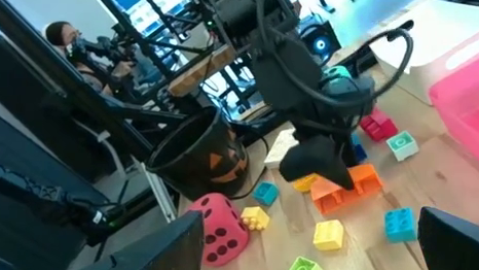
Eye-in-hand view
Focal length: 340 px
### Let's figure out how wide the yellow block at pixel (328, 234) is.
around 3.6 cm

### From this vantage point, how far off is the orange block at pixel (331, 198)?
around 47.4 cm

### Could you tell me how far apart the orange block at pixel (331, 198) and the yellow block at pixel (328, 234) really are?
around 6.6 cm

